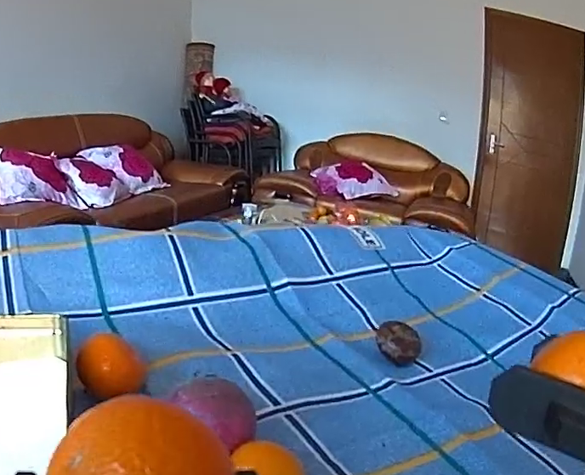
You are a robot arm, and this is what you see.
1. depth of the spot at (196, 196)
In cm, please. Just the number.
315.6
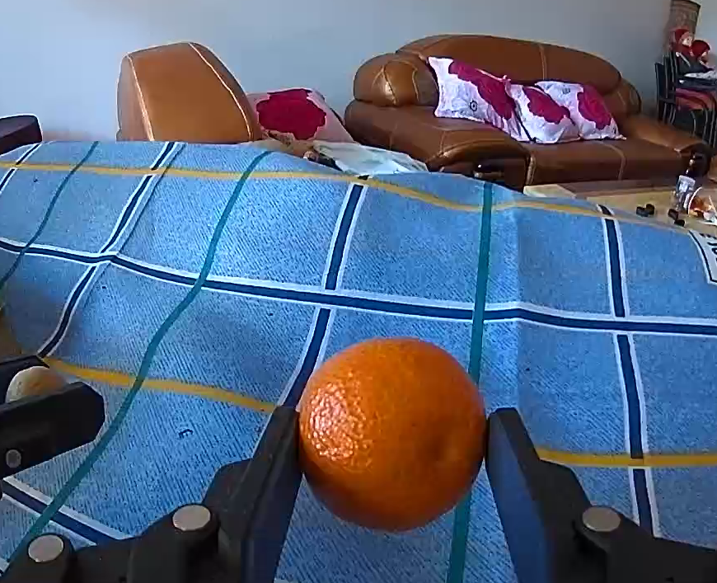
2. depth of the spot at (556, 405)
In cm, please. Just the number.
21.7
